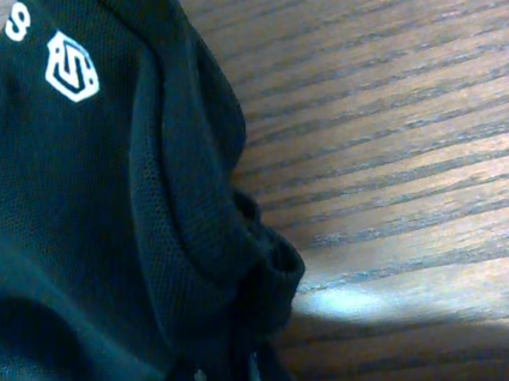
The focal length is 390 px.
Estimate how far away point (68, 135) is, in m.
0.105
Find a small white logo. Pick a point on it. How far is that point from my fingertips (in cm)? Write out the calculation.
Where the fingertips would meet: pixel (224, 354), depth ~ 9.5 cm
Small white logo: pixel (71, 71), depth ~ 10.2 cm
Forward = object depth - fingertip depth = 10.2 - 9.5 = 0.7 cm
Right of the fingertips ~ -4.1 cm
Down from the fingertips ~ -7.2 cm
Distance = sqrt(forward**2 + right**2 + down**2) = sqrt(0.7**2 + (-4.1)**2 + (-7.2)**2) = 8.3 cm
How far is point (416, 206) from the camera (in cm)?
11.0
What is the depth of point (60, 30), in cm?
10.0
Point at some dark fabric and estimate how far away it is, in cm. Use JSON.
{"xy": [65, 262], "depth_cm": 10.5}
